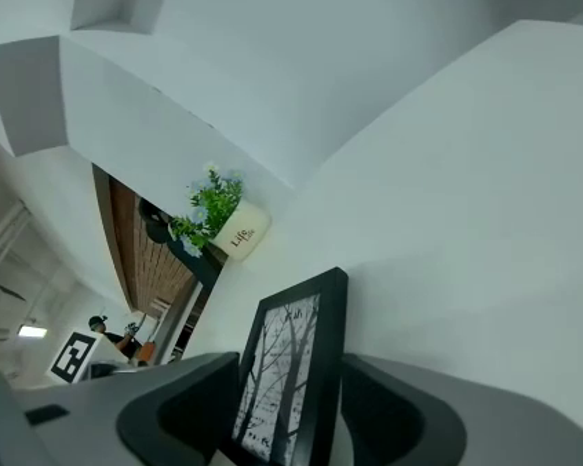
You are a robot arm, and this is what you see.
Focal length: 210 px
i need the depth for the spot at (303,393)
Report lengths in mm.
106
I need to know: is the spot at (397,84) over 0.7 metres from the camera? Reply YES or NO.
NO
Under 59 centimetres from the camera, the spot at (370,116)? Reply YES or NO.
YES
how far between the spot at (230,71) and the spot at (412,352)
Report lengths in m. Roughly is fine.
0.50
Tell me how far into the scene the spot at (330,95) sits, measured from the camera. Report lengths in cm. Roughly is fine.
37
